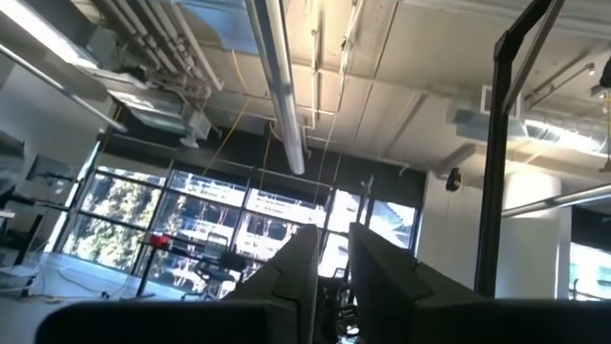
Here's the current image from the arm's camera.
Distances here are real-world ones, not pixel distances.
d(the point at 65,48, the point at 152,139) ... 7.1 ft.
nearer the camera, the point at 447,213 or the point at 301,83 ... The point at 301,83.
farther from lens, the point at 65,48 or the point at 247,188 ... The point at 247,188.
the point at 511,159 or the point at 152,139 nearer camera ... The point at 511,159.
camera-to-point at 161,99 distance ... 13.8 ft.
point-to-point distance the point at 447,213–the point at 511,159 ... 3.8 ft.
